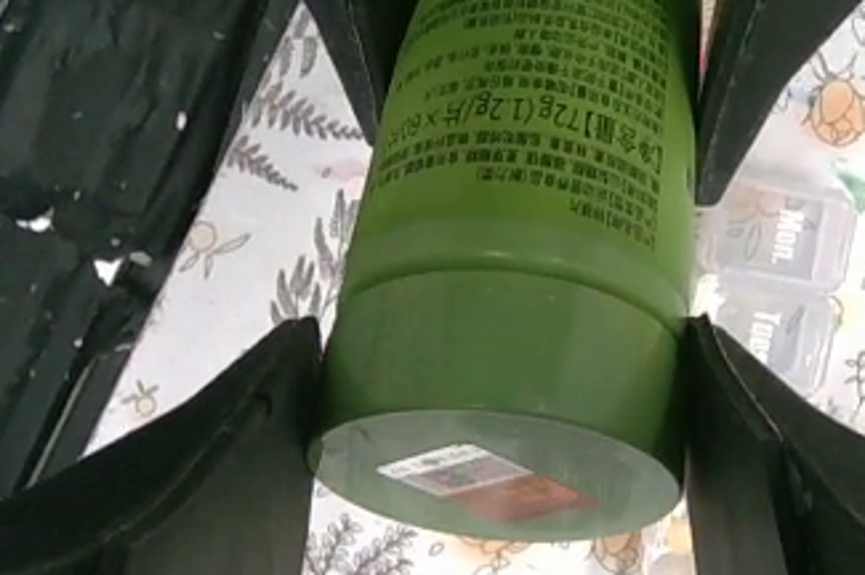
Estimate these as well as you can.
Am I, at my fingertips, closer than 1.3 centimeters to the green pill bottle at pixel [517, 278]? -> no
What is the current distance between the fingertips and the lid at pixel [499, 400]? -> 3.1 centimeters
